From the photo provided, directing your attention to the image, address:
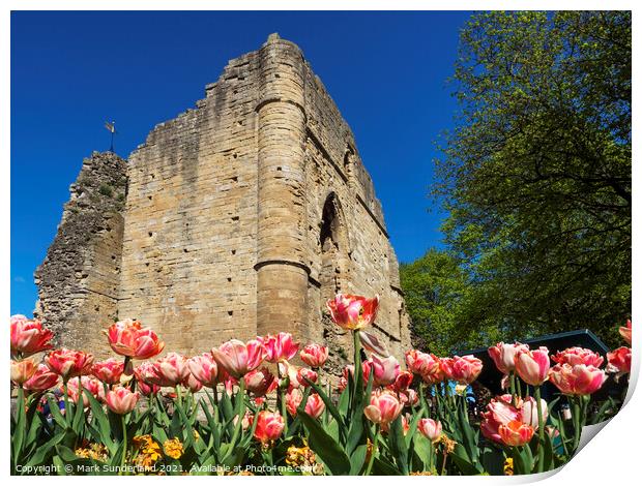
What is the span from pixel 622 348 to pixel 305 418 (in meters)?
1.64

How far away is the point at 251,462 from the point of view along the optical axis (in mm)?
2270

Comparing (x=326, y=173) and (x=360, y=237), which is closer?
(x=326, y=173)

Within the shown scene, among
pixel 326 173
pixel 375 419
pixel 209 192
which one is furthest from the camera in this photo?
pixel 326 173

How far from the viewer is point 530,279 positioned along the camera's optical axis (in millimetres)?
5441

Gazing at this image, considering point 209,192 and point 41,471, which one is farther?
point 209,192

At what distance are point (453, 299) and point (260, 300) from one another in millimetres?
3271

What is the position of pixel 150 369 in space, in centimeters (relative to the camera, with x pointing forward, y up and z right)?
(247, -63, -84)

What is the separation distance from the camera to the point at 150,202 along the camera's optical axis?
10602 mm

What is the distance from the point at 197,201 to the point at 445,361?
8.39 meters

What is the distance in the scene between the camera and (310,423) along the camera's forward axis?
5.84 ft

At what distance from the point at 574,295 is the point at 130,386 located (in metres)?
4.53

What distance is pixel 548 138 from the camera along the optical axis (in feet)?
18.2

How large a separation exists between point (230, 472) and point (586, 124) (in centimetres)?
504

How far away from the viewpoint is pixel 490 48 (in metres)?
6.92

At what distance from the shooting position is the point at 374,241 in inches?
625

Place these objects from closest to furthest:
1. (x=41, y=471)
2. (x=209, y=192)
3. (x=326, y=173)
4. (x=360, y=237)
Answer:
(x=41, y=471) → (x=209, y=192) → (x=326, y=173) → (x=360, y=237)

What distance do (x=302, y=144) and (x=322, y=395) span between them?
8510mm

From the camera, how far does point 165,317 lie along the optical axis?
31.6 ft

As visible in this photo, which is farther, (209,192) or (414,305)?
(414,305)

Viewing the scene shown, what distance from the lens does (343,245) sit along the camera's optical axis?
12.3 metres

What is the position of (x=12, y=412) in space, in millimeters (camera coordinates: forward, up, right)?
(2314, -785, -1428)

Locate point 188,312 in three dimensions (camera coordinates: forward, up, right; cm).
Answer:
(947, -133, -250)
